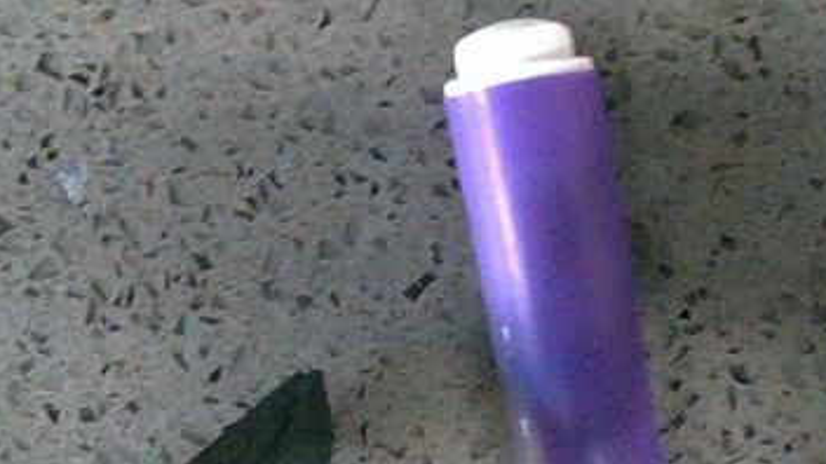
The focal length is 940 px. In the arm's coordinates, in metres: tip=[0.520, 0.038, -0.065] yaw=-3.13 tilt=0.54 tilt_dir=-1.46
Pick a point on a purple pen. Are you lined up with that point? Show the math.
Purple pen: at (580, 441)
Spot straight below the gripper: (637, 414)
Error right in the picture: about -0.006 m
Error up in the picture: about -0.001 m
Picture right, in the arm's axes = (cos(yaw), sin(yaw)) = (cos(-3.13), sin(-3.13)) = (-1.000, -0.012)
Picture up, in the arm's axes = (-sin(yaw), cos(yaw)) = (0.012, -1.000)
Move = error right * picture right + error up * picture up = -0.006 * (-1.000, -0.012) + (-0.001) * (0.012, -1.000) = (0.006, 0.001) m
Target = tip + move = (0.520, 0.038) + (0.006, 0.001) = (0.526, 0.039) m
Length of the move = sqrt(0.006^2 + 0.001^2) = 0.006 m
Lined up (within 0.02 m)? 0.006 < 0.02, so yes
